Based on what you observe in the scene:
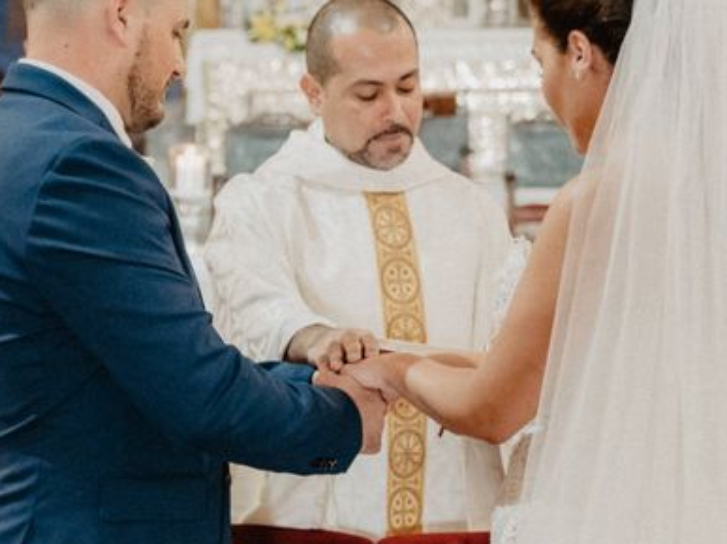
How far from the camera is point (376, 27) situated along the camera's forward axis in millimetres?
2779

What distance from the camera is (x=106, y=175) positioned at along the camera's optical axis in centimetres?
177

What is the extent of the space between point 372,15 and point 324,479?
3.11ft

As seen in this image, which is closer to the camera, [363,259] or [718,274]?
[718,274]

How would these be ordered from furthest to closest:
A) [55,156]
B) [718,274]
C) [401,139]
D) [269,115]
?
1. [269,115]
2. [401,139]
3. [718,274]
4. [55,156]

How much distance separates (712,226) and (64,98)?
0.96 meters

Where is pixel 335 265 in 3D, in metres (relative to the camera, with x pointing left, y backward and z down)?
(0.06, -2.92, -0.01)

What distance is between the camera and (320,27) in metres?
2.81

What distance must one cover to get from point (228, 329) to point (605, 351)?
101cm

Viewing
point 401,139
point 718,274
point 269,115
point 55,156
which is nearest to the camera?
point 55,156

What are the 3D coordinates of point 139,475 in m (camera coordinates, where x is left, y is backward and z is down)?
(0.30, -1.88, 0.27)

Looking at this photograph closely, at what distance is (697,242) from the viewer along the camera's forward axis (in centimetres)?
209

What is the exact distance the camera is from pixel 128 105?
6.42 ft

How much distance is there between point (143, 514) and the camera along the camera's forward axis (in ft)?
6.16

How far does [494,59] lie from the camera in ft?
29.0

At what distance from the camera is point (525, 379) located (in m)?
2.21

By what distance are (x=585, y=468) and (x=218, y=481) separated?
1.80 feet

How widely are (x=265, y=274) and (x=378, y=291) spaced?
258mm

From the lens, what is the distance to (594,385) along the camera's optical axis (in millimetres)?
2094

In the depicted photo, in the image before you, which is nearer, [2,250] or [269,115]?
[2,250]

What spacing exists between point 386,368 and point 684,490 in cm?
57

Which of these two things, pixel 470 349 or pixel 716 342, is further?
pixel 470 349

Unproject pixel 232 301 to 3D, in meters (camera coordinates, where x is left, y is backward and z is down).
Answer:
(0.26, -2.75, 0.06)
